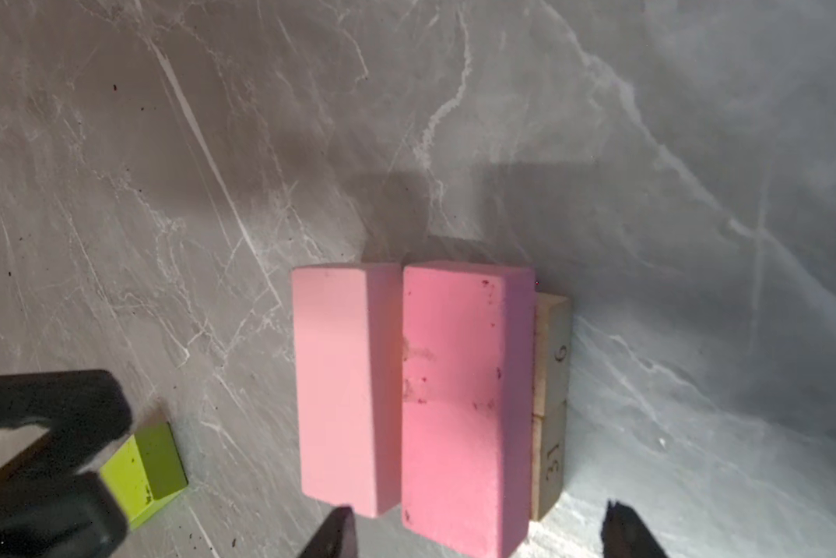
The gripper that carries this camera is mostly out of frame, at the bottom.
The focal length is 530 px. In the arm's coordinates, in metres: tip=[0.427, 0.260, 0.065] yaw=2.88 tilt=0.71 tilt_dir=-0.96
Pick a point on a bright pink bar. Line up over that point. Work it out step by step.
Bright pink bar: at (469, 305)
Going straight down, the gripper lands at: (567, 449)
Gap right in the picture ≈ -0.013 m
Gap up in the picture ≈ 0.036 m
Picture right, in the arm's axes = (cos(yaw), sin(yaw)) = (cos(2.88), sin(2.88)) = (-0.966, 0.259)
Picture up, in the arm's axes = (-sin(yaw), cos(yaw)) = (-0.259, -0.966)
Move = gap right × picture right + gap up × picture up = -0.013 × (-0.966, 0.259) + 0.036 × (-0.259, -0.966) = (0.003, -0.038) m
New position = tip + move = (0.427, 0.260) + (0.003, -0.038) = (0.430, 0.222) m
Distance to move = √(0.003² + (-0.038)²) = 0.038 m
Lined up already (within 0.02 m)? 0.038 ≥ 0.02, so no
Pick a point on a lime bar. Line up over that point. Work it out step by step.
Lime bar: at (142, 474)
Going straight down, the gripper lands at: (567, 449)
Gap right in the picture ≈ -0.193 m
Gap up in the picture ≈ -0.050 m
Picture right, in the arm's axes = (cos(yaw), sin(yaw)) = (cos(2.88), sin(2.88)) = (-0.966, 0.259)
Picture up, in the arm's axes = (-sin(yaw), cos(yaw)) = (-0.259, -0.966)
Move = gap right × picture right + gap up × picture up = -0.193 × (-0.966, 0.259) + (-0.050) × (-0.259, -0.966) = (0.199, -0.002) m
New position = tip + move = (0.427, 0.260) + (0.199, -0.002) = (0.626, 0.258) m
Distance to move = √(0.199² + (-0.002)²) = 0.199 m
Lined up already (within 0.02 m)? 0.199 ≥ 0.02, so no
